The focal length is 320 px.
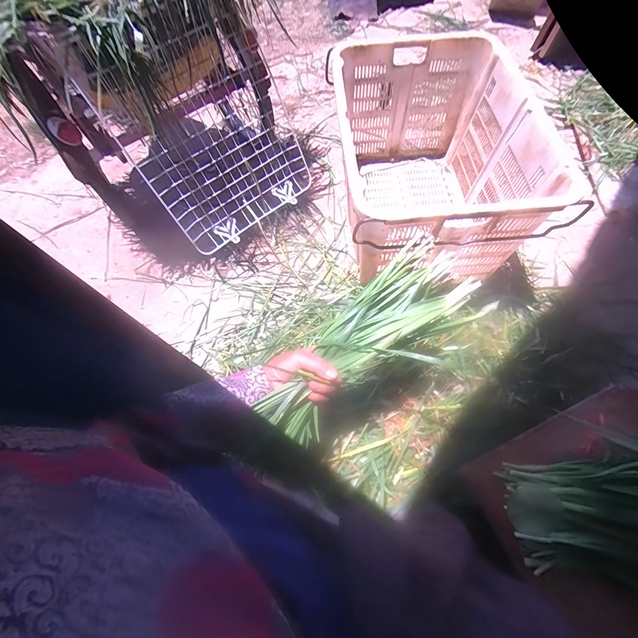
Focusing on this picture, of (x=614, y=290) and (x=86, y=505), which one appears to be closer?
(x=86, y=505)

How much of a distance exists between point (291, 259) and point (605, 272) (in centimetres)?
102.5

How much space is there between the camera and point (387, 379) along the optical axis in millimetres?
644

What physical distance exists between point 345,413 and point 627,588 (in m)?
0.443

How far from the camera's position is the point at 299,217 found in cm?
112.5

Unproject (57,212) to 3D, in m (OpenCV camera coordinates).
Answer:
(-0.959, -0.390, 1.157)

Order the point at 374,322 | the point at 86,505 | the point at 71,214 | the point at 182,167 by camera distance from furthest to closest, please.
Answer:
the point at 71,214 > the point at 182,167 > the point at 374,322 > the point at 86,505

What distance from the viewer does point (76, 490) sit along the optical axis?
0.190 metres

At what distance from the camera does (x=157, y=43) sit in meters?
0.639

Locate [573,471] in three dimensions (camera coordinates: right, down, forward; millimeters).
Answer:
(386, 231, 479)

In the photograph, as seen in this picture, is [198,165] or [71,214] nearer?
[198,165]

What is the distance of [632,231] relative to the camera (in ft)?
3.434

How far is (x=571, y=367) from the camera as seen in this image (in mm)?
847

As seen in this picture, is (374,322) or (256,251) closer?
(374,322)

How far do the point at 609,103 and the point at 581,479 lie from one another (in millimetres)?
1646

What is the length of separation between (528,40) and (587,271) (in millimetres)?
1463

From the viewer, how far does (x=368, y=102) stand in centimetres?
107.7

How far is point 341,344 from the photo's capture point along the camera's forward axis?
437 mm

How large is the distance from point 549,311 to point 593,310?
119 mm

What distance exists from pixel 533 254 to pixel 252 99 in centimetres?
108.2

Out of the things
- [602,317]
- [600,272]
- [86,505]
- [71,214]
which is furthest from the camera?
[71,214]

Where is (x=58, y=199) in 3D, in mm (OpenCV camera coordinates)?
(-957, -438, 1158)

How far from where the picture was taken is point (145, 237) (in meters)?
1.092
